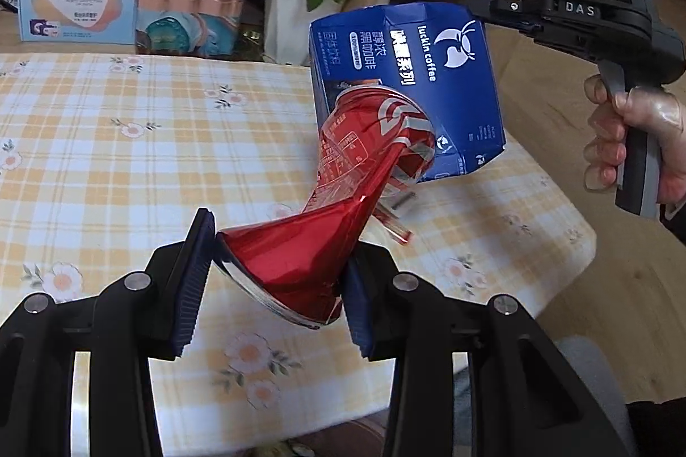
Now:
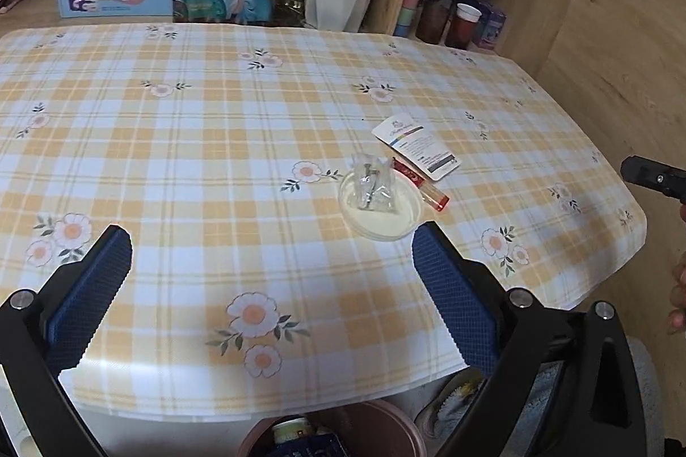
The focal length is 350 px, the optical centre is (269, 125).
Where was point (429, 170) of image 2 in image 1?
[393, 207]
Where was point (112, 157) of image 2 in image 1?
[91, 203]
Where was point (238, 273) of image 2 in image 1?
[229, 315]
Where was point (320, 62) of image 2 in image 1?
[284, 100]
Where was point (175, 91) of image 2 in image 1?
[146, 132]
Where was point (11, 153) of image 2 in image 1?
out of view
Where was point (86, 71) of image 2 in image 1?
[54, 106]
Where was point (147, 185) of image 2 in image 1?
[130, 233]
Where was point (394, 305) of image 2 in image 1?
hidden
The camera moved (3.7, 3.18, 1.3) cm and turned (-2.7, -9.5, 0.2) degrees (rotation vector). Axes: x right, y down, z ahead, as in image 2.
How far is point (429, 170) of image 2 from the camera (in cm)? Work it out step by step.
Same point in image 1: (393, 207)
Lens distortion: too large to triangulate
Depth ≈ 36.9 cm
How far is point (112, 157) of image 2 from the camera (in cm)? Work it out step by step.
Same point in image 1: (91, 203)
Lens distortion: too large to triangulate
Depth ≈ 34.1 cm
